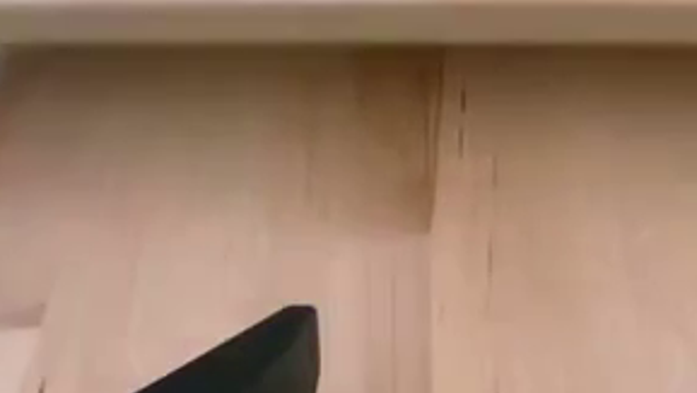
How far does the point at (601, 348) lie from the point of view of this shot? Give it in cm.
about 16.2 centimeters
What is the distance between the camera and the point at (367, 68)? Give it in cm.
about 23.2 centimeters
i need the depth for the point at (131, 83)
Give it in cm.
about 24.4 centimeters
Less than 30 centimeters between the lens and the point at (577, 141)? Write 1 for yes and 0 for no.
1
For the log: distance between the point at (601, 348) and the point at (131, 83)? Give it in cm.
about 15.8 centimeters
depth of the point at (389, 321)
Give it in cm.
about 17.6 centimeters
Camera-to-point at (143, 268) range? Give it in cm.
about 19.7 centimeters
